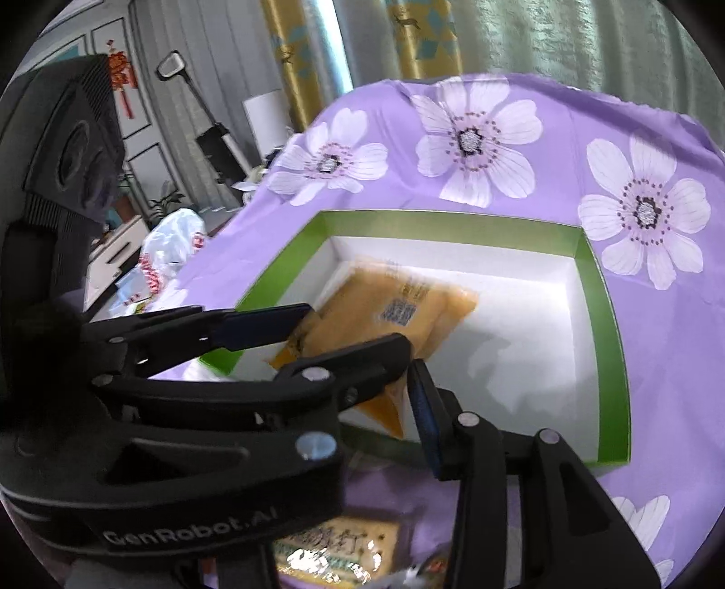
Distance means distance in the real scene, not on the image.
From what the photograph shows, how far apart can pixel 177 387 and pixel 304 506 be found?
40 mm

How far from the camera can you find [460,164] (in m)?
0.388

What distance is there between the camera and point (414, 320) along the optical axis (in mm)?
113

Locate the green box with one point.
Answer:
(611,317)

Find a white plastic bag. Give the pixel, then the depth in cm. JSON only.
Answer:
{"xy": [176, 245], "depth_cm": 65.1}

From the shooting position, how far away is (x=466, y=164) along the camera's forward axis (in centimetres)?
38.4

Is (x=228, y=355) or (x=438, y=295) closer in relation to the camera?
(x=438, y=295)

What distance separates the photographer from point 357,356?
3.25 inches

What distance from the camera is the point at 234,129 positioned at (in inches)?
47.47

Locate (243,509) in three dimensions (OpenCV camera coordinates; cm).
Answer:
(-1.9, 3.4, 3.2)

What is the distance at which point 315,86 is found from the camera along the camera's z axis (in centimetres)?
85.3

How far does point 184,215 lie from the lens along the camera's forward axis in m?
0.637

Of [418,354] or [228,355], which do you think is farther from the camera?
[228,355]

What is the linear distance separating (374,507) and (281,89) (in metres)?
1.358

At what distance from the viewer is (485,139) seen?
34.8 centimetres

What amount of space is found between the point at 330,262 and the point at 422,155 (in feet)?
0.865

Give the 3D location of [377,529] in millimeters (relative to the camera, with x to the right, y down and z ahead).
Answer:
(7, 134, 118)

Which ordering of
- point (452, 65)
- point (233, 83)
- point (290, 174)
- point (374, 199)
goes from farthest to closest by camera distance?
point (233, 83), point (452, 65), point (290, 174), point (374, 199)

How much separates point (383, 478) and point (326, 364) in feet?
0.430
